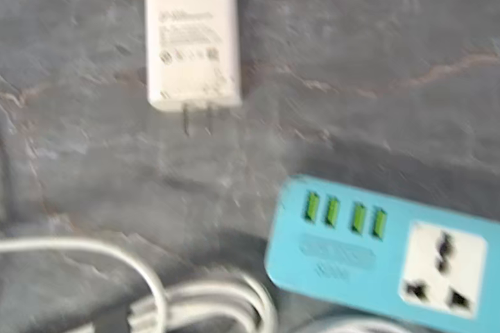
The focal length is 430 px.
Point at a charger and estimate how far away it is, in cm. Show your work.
Pixel: (190, 5)
Opposite edges: (146, 45), (238, 40)
Size in the image = sqrt((238 - 146)^2 + (45 - 40)^2) = 92 px
True size ≈ 4.7 cm
Distance from the camera = focal length * true size / size in the image = 430 * 4.7 / 92 = 22.0 cm
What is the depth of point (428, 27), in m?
0.24
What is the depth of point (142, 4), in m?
0.25
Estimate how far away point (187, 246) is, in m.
0.23
